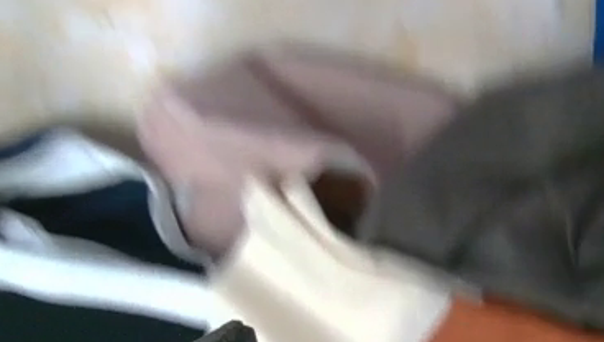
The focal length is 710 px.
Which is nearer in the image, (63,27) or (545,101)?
(545,101)

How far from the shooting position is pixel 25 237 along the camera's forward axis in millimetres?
268

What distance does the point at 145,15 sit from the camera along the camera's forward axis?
285mm

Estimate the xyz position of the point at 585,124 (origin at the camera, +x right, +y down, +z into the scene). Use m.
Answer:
(0.084, -0.015, 0.202)

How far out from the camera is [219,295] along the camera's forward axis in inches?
10.00

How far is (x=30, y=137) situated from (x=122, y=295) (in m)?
0.079

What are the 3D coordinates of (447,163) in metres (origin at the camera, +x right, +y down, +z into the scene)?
(0.043, -0.002, 0.208)

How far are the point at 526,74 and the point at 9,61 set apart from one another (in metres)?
0.202

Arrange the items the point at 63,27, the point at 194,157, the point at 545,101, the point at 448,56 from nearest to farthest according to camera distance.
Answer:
the point at 545,101, the point at 448,56, the point at 194,157, the point at 63,27

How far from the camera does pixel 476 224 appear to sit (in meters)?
0.210

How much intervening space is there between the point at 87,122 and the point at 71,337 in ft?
0.272

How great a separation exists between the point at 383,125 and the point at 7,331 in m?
0.157

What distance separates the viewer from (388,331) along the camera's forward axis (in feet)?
0.728

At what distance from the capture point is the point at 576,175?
7.88 inches

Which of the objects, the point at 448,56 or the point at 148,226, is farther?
the point at 148,226

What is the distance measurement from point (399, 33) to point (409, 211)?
0.232 ft

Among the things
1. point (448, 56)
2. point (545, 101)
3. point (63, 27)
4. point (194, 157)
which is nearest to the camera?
point (545, 101)

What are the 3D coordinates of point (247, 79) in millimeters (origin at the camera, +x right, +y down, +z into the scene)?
(-16, -30, 247)

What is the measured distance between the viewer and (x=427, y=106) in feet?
0.806

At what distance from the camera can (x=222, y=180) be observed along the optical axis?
278mm

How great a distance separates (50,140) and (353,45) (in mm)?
117

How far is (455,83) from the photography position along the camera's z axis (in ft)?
0.797

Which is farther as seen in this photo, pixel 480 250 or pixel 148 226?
pixel 148 226
